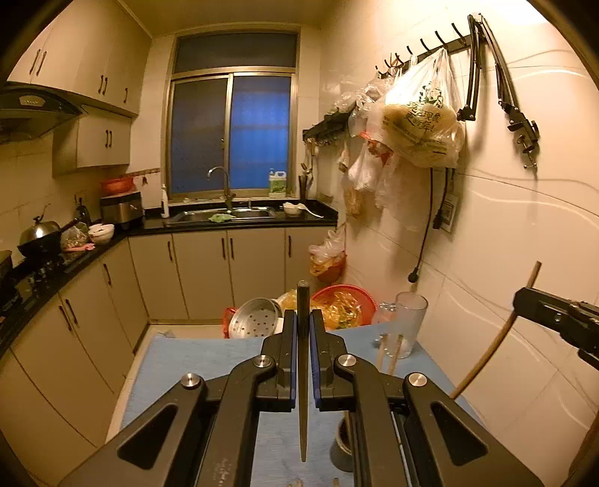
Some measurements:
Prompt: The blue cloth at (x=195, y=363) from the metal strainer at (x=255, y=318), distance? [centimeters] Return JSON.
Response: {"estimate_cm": 47.8}

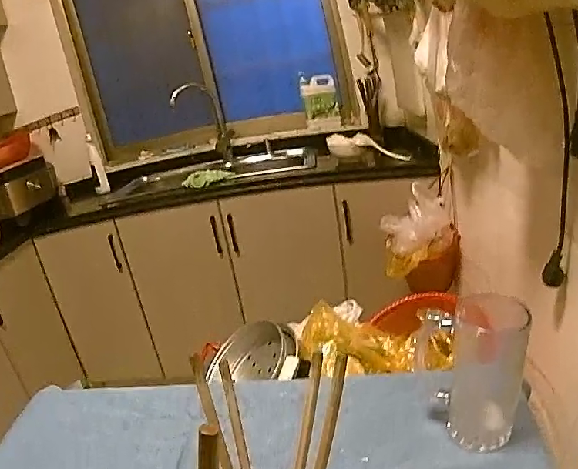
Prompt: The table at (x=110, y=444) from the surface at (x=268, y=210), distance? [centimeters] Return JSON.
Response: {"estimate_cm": 106.0}

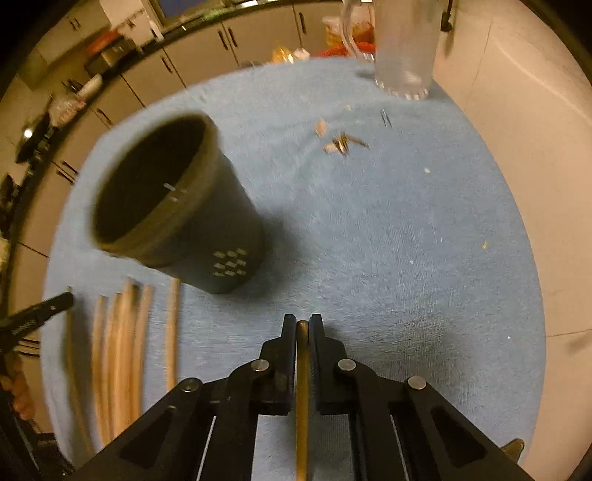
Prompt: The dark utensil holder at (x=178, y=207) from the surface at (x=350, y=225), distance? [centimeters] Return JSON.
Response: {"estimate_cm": 12.9}

